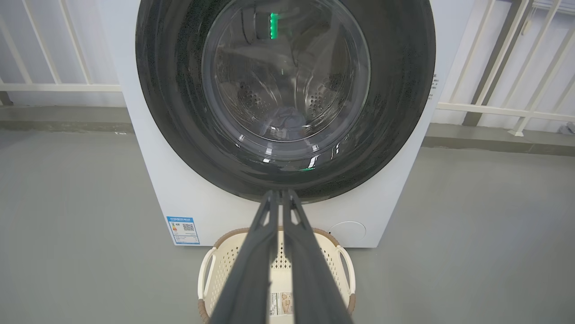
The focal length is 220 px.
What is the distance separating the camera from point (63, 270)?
1.644 feet

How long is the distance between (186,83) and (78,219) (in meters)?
0.633

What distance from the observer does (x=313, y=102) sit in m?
0.398

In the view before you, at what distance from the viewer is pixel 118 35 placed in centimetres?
31.6

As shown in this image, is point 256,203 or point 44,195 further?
point 44,195

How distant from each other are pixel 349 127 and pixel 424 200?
61.0 cm

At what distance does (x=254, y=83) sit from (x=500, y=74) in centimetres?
149.9

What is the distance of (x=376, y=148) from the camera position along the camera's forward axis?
1.284 ft

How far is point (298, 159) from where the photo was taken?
0.433m

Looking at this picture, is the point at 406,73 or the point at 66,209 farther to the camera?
the point at 66,209

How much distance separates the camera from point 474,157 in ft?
3.776

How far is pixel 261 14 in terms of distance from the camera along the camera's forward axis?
32.0 cm

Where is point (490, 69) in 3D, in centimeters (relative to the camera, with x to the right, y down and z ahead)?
(113.2, -49.5, 114.4)

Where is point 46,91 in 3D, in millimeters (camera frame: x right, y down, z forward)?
(-1232, -344, 1049)

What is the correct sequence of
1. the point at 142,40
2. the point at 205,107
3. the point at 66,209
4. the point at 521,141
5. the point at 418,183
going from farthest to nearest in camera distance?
the point at 521,141 > the point at 418,183 > the point at 66,209 > the point at 205,107 > the point at 142,40

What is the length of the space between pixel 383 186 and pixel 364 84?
23.7 centimetres

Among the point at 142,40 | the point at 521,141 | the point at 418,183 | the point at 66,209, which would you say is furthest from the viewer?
the point at 521,141

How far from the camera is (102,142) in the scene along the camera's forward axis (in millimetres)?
1030

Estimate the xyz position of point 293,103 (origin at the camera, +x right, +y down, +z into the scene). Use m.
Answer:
(0.013, -0.100, 0.402)

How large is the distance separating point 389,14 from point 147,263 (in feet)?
2.360

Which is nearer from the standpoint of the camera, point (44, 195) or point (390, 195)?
point (390, 195)

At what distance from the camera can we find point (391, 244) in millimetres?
621

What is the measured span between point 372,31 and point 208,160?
0.341 metres
